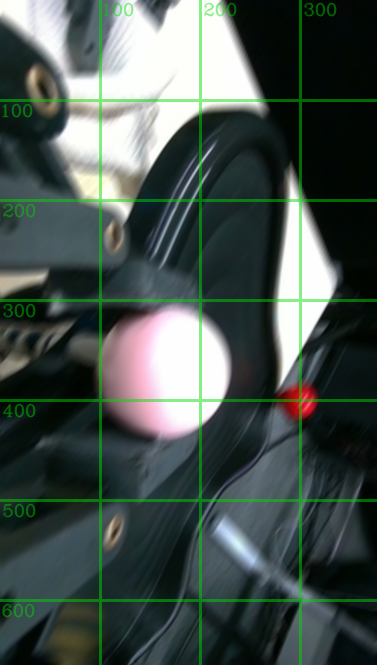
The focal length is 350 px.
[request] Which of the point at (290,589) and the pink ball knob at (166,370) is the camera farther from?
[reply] point at (290,589)
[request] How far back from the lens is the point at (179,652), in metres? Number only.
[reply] 1.275
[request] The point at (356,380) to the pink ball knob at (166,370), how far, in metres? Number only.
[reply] 1.721
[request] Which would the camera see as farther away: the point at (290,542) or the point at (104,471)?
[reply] point at (290,542)
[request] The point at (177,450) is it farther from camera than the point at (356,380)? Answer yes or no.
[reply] no
